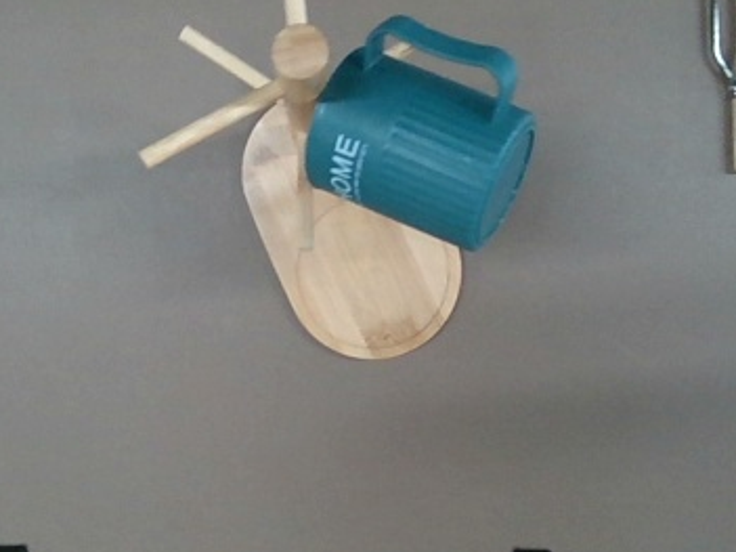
[request] Estimate how far from the lens the surface at (221, 76) is. Use centimetres.
[reply] 64 cm
[request] Tell me: the surface at (242, 380) or the cup seen at (420, 160), which is nearer the camera?
[reply] the cup seen at (420, 160)
[request] i need the depth for the surface at (728, 64)
Use centimetres.
[reply] 66 cm
[request] What's the distance from my viewpoint to the surface at (441, 198) (centimetres)?
[reply] 40 cm
[request] Give the depth of the surface at (217, 330) relative to the camera. Use centimetres.
[reply] 64 cm
[request] How far are the cup seen at (420, 160) and the surface at (242, 380) from each other (centimetres)?
[reply] 31 cm
